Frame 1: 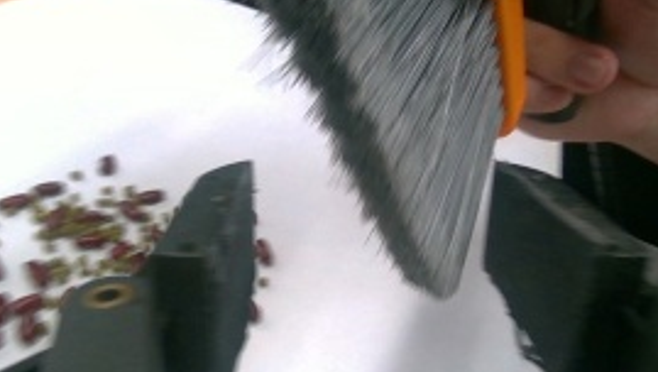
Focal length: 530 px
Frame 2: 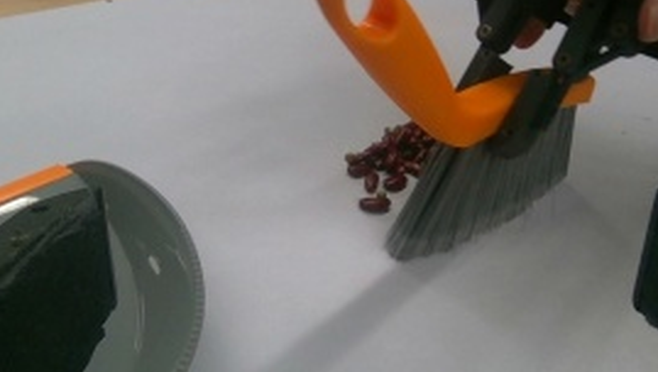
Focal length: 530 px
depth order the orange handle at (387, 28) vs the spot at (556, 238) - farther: The spot at (556, 238)
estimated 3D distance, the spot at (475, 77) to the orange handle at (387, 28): 96 millimeters
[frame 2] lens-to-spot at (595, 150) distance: 371 millimeters
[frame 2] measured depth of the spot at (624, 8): 210 millimeters
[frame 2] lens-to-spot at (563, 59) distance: 222 millimeters
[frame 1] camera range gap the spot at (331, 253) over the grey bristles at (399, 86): 190 millimeters
